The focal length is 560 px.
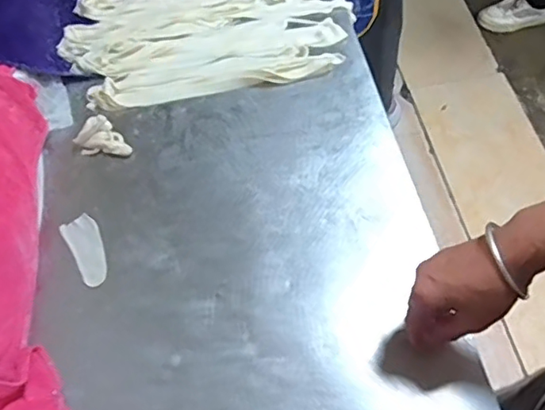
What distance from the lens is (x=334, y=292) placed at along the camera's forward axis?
0.586 metres

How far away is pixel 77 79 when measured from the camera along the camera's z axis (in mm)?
752

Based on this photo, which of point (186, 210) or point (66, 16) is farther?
point (66, 16)

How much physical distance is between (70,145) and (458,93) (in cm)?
137.9

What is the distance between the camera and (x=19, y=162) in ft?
2.125

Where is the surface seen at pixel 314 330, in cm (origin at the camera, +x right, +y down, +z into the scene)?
(4.2, 12.6, 56.6)

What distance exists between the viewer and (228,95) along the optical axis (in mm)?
723

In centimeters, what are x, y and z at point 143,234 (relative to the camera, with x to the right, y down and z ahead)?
(-14.5, 3.3, 63.5)

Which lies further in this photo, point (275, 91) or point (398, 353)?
point (275, 91)

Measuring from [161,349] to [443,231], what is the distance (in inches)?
42.91

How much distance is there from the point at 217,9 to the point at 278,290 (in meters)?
0.434

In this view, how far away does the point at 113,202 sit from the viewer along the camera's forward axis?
661 millimetres

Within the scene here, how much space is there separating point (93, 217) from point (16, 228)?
0.273 ft

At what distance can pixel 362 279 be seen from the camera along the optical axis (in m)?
0.589

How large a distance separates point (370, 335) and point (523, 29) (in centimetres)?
173.4

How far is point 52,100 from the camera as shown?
0.718 meters

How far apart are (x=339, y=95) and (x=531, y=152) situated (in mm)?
1178

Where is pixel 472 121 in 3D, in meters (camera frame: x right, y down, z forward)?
(0.617, -0.258, 1.715)

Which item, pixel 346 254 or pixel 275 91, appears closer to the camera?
pixel 346 254

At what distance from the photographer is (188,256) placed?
0.618 metres

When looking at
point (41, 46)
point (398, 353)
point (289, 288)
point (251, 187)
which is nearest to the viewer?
point (398, 353)

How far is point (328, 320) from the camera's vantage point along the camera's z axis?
1.871 feet

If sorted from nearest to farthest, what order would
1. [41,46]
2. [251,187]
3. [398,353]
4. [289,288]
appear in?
[398,353], [289,288], [251,187], [41,46]
